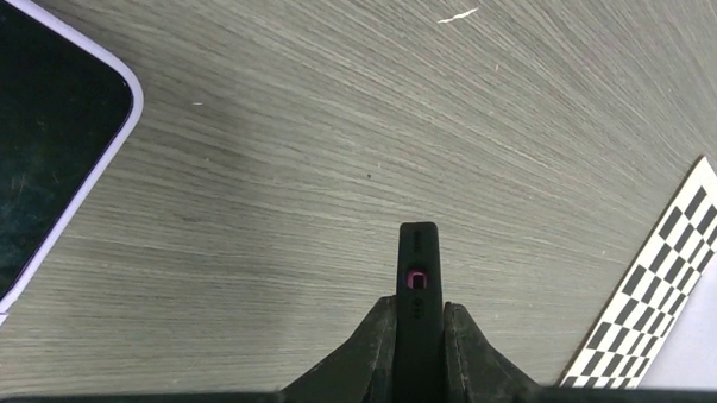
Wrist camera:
lateral correction for the phone: Left 4.2 inches
the phone approach depth from fingertips: 1.7 inches
